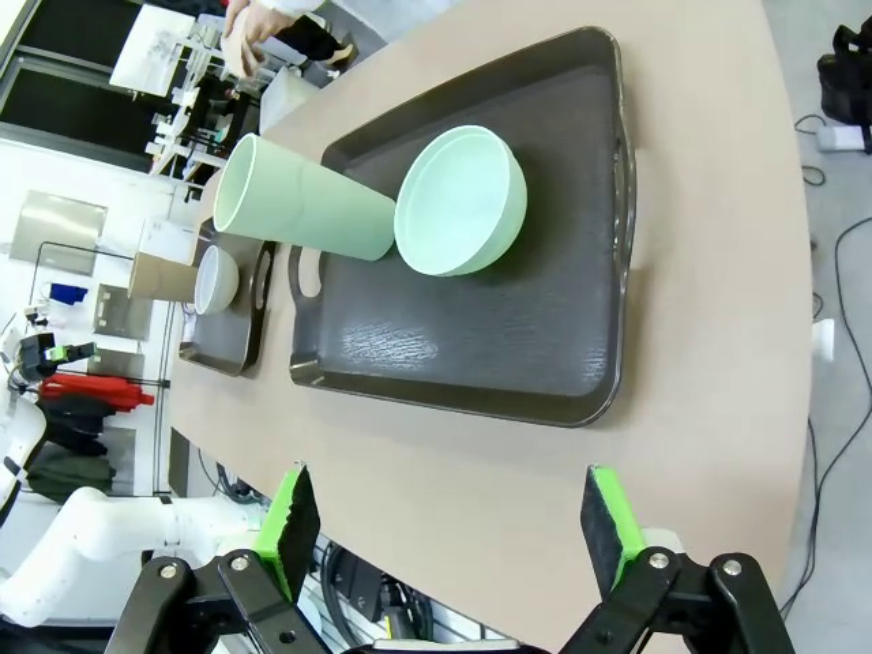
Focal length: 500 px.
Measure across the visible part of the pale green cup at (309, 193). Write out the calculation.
True size ~ 7.4 cm
Edges: (298, 245), (317, 162)
Size in pixels = sqrt((317 - 298)**2 + (245 - 162)**2) = 85 px
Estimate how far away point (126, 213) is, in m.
3.663
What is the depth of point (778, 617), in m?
0.070
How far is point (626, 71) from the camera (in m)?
0.313
